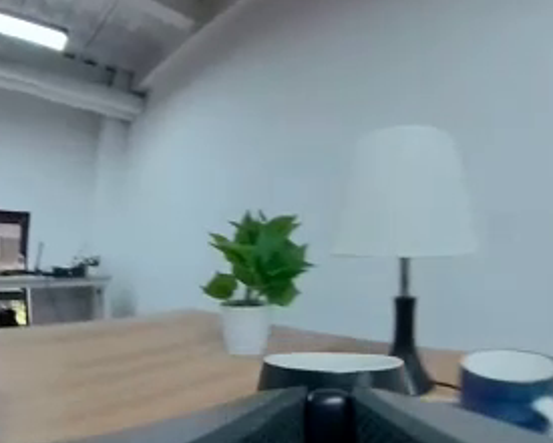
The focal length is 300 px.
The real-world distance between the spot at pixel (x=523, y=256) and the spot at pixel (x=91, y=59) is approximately 152.5 in.
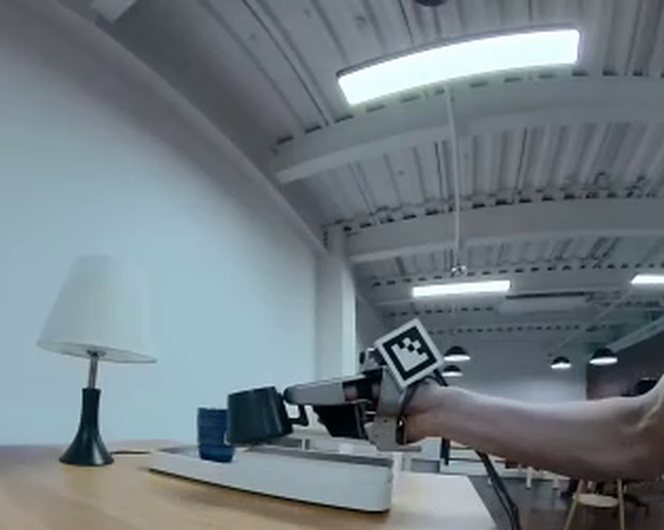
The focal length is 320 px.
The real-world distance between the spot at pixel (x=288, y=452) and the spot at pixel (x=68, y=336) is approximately 17.9 in.
